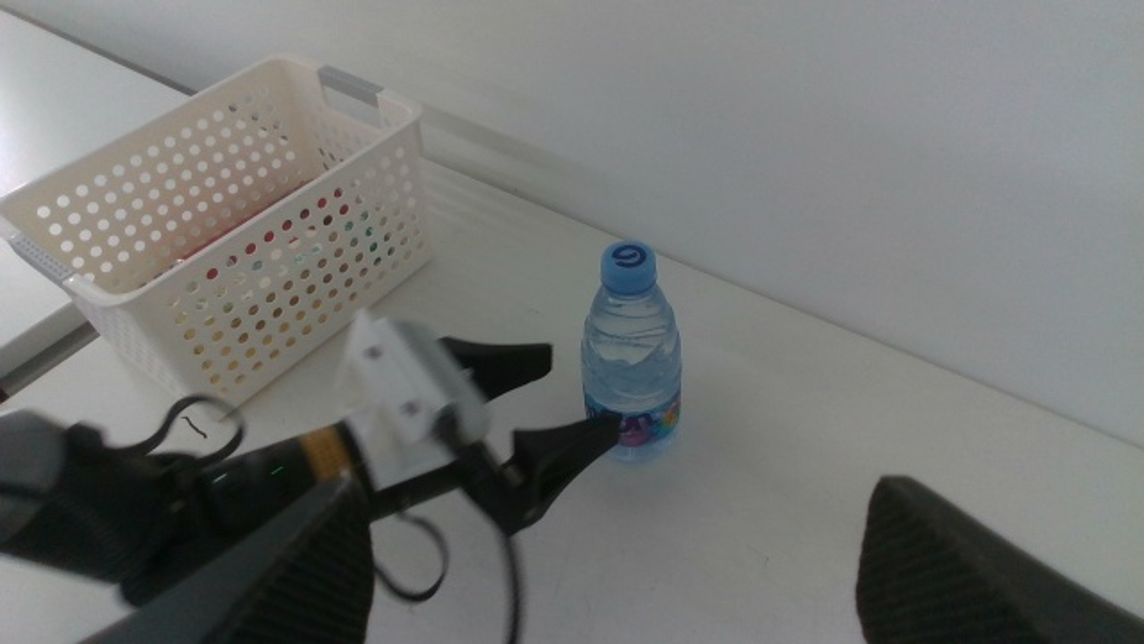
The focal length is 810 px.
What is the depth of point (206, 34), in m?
0.952
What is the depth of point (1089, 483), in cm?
54.1
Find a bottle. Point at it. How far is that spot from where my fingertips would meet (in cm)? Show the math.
Where the fingertips would meet: at (617, 536), depth: about 11.9 cm
Bottle: at (630, 347), depth: about 46.4 cm
Forward = object depth - fingertip depth = 46.4 - 11.9 = 34.5 cm
Right of the fingertips: about 2.7 cm
Down from the fingertips: about -1.6 cm
Total distance = sqrt(forward^2 + right^2 + down^2) = sqrt(34.5^2 + 2.7^2 + (-1.6)^2) = 34.6 cm
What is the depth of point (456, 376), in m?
0.404
